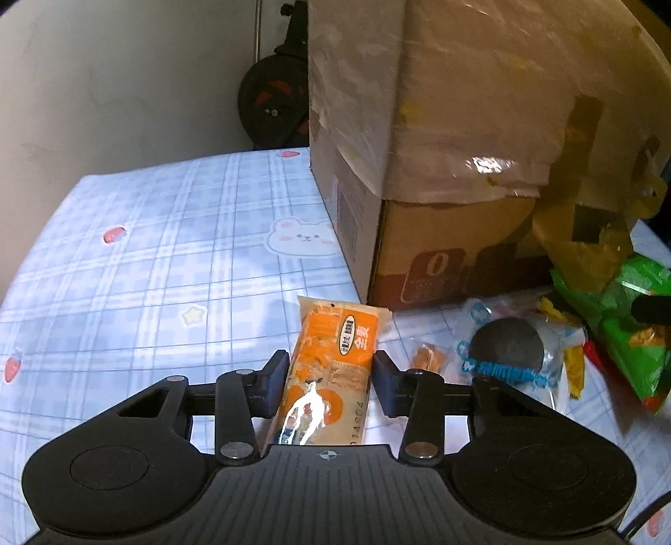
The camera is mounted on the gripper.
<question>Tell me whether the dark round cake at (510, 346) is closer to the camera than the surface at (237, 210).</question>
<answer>Yes.</answer>
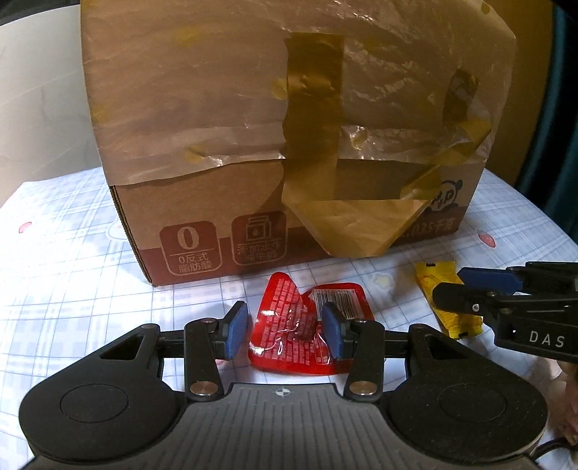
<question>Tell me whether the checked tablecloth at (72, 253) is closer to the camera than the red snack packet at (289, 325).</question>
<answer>No.</answer>
